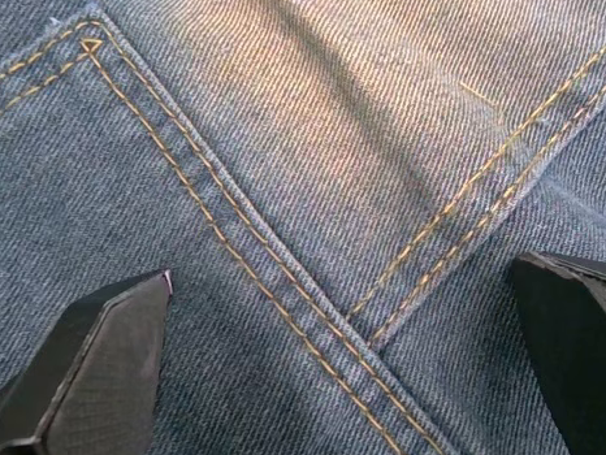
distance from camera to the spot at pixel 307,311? 9.8 cm.
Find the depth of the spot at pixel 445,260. 9.9 cm.
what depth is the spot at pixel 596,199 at 10.7 cm.
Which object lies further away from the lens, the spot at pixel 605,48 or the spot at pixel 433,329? The spot at pixel 605,48.
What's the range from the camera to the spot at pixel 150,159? 10.9 cm.
